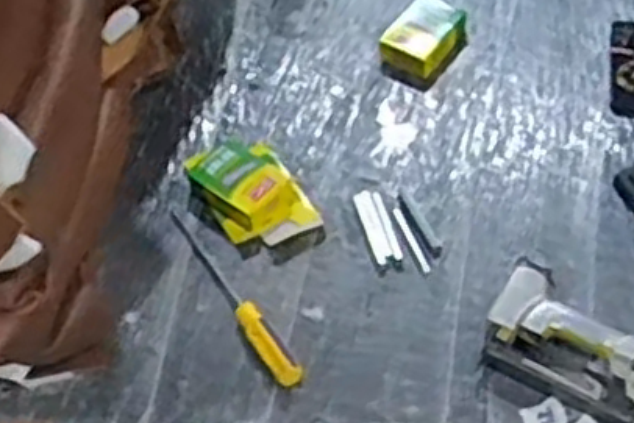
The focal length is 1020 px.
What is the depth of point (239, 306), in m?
1.15
